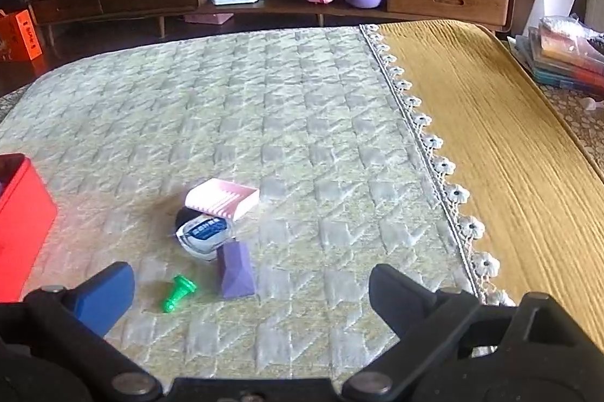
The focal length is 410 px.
### Which way should the camera pan to bring the black-and-white packet located at (204, 232) to the centre of the view, right or left?
a. right
b. left
b. left

### If the goal is to get the black-and-white packet located at (204, 232) nearer the photo's vertical midline, should I tap its left or right side?
a. right
b. left
b. left

